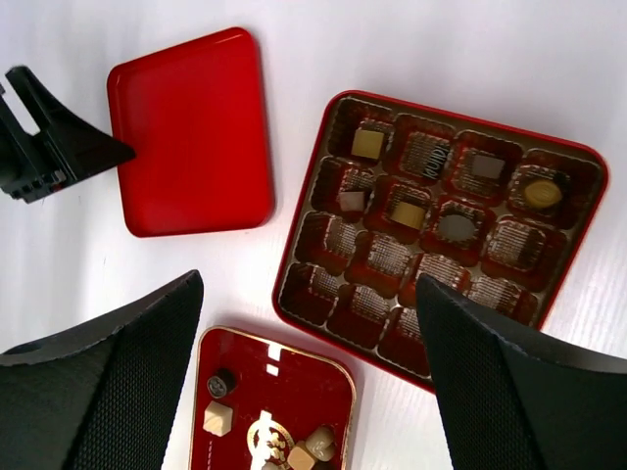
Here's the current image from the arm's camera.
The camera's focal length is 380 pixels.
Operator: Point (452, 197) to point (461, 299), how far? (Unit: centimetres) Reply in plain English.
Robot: Between point (452, 197) and point (461, 299), the distance is 19.5 centimetres.
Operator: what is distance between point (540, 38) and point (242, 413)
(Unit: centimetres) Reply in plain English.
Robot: Measured point to point, point (540, 38) and point (242, 413) are 42.0 centimetres apart.
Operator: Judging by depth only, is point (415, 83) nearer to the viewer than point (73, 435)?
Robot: no
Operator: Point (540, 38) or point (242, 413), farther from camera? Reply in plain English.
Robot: Of point (540, 38) and point (242, 413), the one farther from the camera is point (242, 413).
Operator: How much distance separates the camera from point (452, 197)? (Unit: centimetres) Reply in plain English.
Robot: The estimated depth of point (452, 197) from the camera is 29.2 centimetres.
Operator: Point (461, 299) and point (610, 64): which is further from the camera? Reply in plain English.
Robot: Ranking point (461, 299) and point (610, 64) by depth, the farther comes out as point (610, 64).
